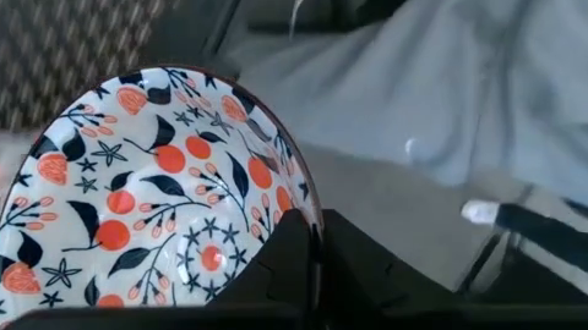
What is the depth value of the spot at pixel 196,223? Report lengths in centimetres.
Around 14.6 centimetres.
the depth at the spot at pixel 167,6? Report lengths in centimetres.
The depth is 22.9 centimetres.
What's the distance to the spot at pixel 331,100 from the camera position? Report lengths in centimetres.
It's about 56.7 centimetres away.
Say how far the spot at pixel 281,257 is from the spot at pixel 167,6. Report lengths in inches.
approx 8.0 inches
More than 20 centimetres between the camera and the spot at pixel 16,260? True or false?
False
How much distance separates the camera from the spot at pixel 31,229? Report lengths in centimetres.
Around 13.6 centimetres.
